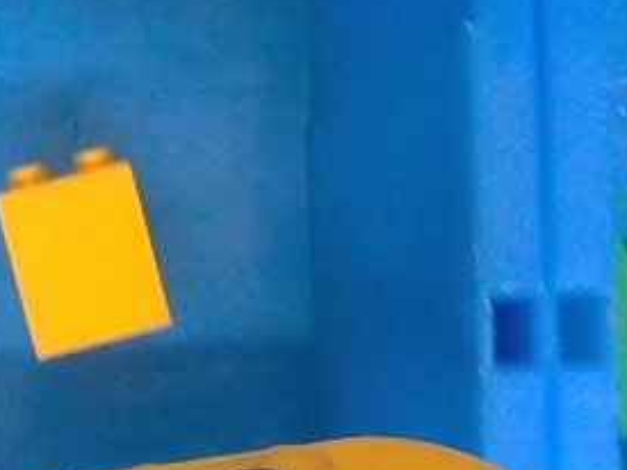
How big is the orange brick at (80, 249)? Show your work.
Real size ≈ 3.9 cm
Edges: (61, 176), (105, 344)
Size in the image = √((105 − 61)² + (344 − 176)²) = 174 px
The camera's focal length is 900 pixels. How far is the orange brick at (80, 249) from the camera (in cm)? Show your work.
Distance = focal length × real size / size in the image = 900 × 3.9 / 174 = 20.2 cm
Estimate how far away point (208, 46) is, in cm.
23.6
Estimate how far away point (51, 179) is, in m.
0.20
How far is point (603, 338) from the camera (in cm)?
13.6
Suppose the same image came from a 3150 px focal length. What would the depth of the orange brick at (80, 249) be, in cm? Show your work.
Distance = focal length × real size / size in the image = 3150 × 3.9 / 174 = 70.6 cm
